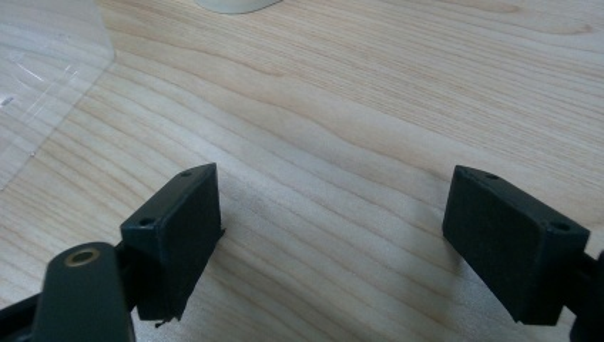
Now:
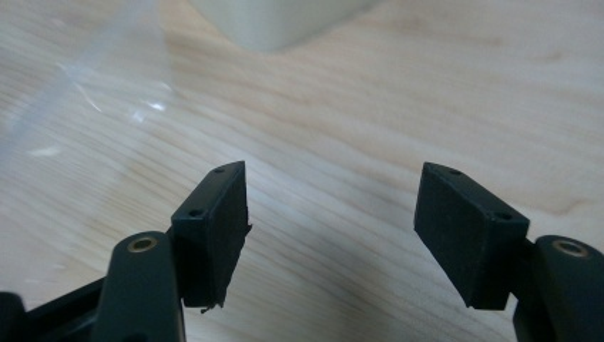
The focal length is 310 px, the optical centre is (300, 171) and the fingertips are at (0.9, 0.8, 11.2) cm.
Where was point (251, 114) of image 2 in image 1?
[206, 87]
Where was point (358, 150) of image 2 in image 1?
[336, 134]
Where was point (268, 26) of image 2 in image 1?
out of view
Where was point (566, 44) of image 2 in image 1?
[596, 18]
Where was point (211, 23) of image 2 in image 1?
out of view
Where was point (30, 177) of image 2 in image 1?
out of view
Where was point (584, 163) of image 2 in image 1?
out of view
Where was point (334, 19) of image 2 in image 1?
out of view
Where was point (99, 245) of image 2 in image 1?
out of view
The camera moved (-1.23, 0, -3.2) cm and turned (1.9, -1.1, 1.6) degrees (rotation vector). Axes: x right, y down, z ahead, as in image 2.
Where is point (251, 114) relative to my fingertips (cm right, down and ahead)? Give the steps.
Same point in image 1: (206, 87)
Lens distortion: small
Corrected for the turn = (206, 87) rotated by (-1.9, 1.1, -1.6) degrees = (211, 101)
Disparity in x = 211 - 251 = -40 px
Pixels from centre = 211 - 300 = -89 px
Depth = (focal length * move right - pixels from centre * move ahead) / disparity = (310 * (-1.23) - (-89) * (-3.2)) / (-40) = (-381.3 - 284.8) / (-40) = -666.1 / (-40) = 16.7 cm
Right of the camera = (x - centre x) * depth / focal length = (251 - 300) * 16.7 / 310 = -2.6 cm
Down from the camera = (y - centre y) * depth / focal length = (114 - 171) * 16.7 / 310 = -3.1 cm
Offset = (right, down, depth) - fingertips = (-2.6, -3.1, 16.7) - (0.9, 0.8, 11.2) = (-3.5, -3.9, 5.5) cm
Would the fingertips close on that exact spot? no
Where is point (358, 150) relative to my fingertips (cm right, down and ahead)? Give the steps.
Same point in image 1: (336, 134)
Lens distortion: small
Corrected for the turn = (336, 134) rotated by (-1.9, 1.1, -1.6) degrees = (341, 143)
Disparity in x = 341 - 358 = -17 px
Pixels from centre = 341 - 300 = 41 px
Depth = (focal length * move right - pixels from centre * move ahead) / disparity = (310 * (-1.23) - 41 * (-3.2)) / (-17) = (-381.3 - (-131.2)) / (-17) = -250.1 / (-17) = 14.7 cm
Right of the camera = (x - centre x) * depth / focal length = (358 - 300) * 14.7 / 310 = 2.8 cm
Down from the camera = (y - centre y) * depth / focal length = (150 - 171) * 14.7 / 310 = -1.0 cm
Offset = (right, down, depth) - fingertips = (2.8, -1.0, 14.7) - (0.9, 0.8, 11.2) = (1.9, -1.8, 3.5) cm
Would the fingertips close on that exact spot? no
